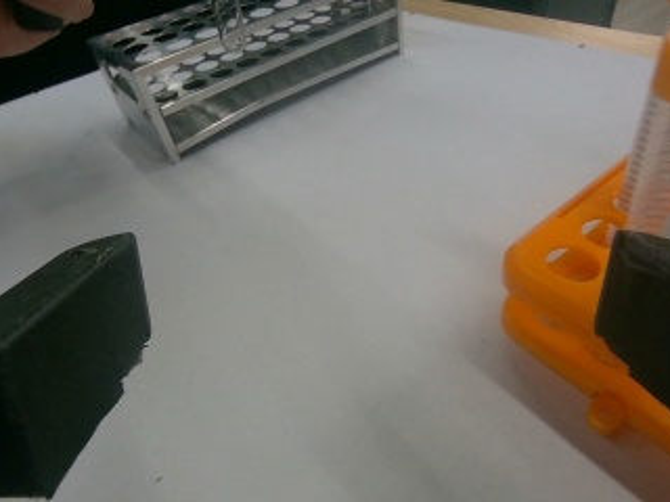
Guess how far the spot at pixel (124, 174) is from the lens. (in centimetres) 34.3
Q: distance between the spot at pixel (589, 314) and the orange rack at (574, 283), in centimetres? 1.2
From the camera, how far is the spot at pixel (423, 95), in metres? 0.366
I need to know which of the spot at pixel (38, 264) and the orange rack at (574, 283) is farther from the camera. spot at pixel (38, 264)
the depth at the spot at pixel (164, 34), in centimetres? 34.3
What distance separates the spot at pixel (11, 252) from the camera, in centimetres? 29.3
